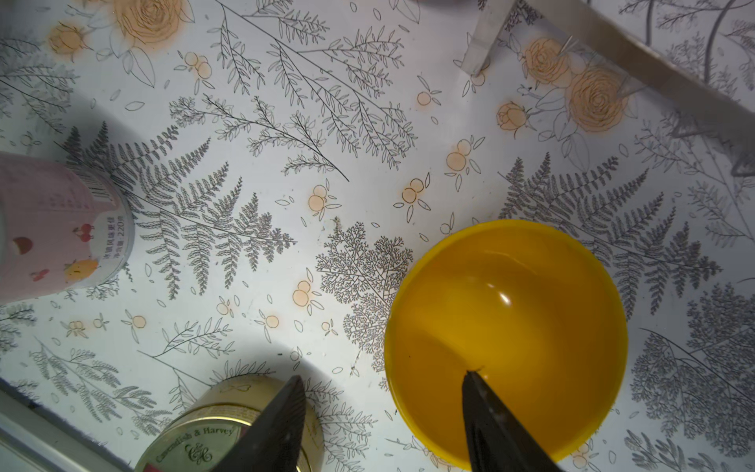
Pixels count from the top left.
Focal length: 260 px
fingertips → the yellow bowl at (x=505, y=338) = 0.106 metres
